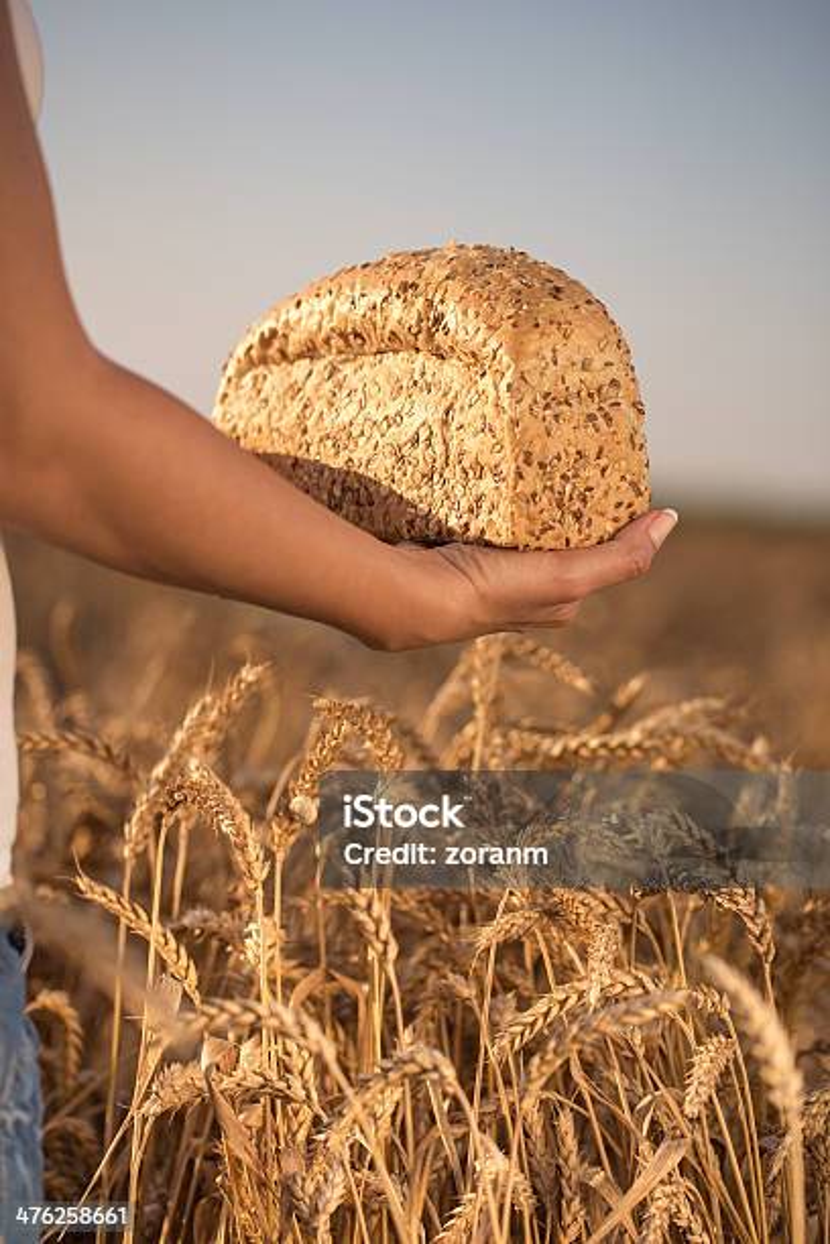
- How far is the multigrain bread loaf near (446,401) from where the picture was taken? Answer in cm.
- 113.0 cm or so.
- Tell me the distance from the camera to the spot at (352,484). Answer in cm.
- 116.9 cm or so.
- I'm wondering how far the spot at (706,793) is from the multigrain bread loaf near (446,401). Answer in cm.
- My estimate is 42.4 cm.
- please estimate depth for the spot at (450,385)
Answer in cm.
- About 112.8 cm.
- distance the spot at (450,385) and the spot at (163,527)
Answer in cm.
- About 29.8 cm apart.
